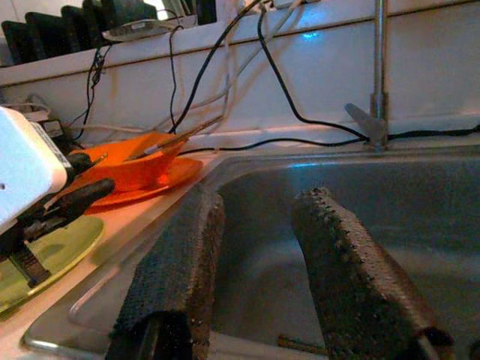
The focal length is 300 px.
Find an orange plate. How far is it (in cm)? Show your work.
Position in the image: (184, 168)
Opposite edges: (105, 210), (197, 160)
Span in the image = √((197 − 105)² + (210 − 160)²) = 105 px
Real span ≈ 16.8 cm
Depth = focal length × real span / span in the image = 300 × 16.8 / 105 = 48.0 cm
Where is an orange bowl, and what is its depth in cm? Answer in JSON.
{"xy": [132, 175], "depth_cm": 42.8}
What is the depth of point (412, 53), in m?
0.461
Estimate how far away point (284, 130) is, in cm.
57.0
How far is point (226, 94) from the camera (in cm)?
57.1
